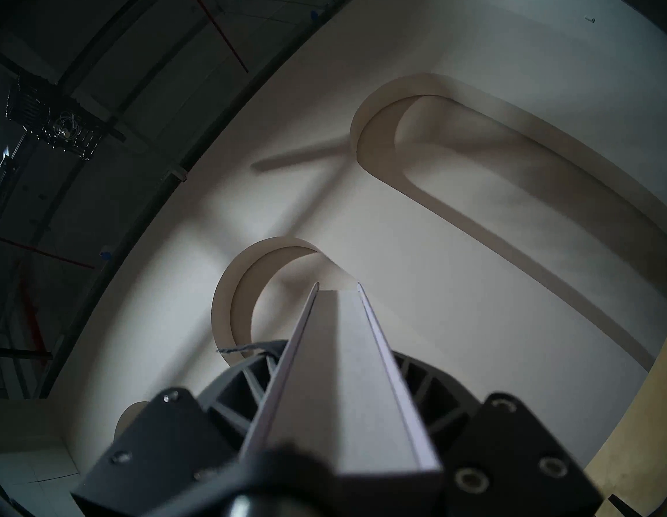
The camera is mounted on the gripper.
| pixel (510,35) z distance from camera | 151 centimeters |
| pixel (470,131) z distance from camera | 162 centimeters |
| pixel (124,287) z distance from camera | 186 centimeters |
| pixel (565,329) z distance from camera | 107 centimeters |
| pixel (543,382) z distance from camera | 104 centimeters |
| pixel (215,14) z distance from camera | 288 centimeters |
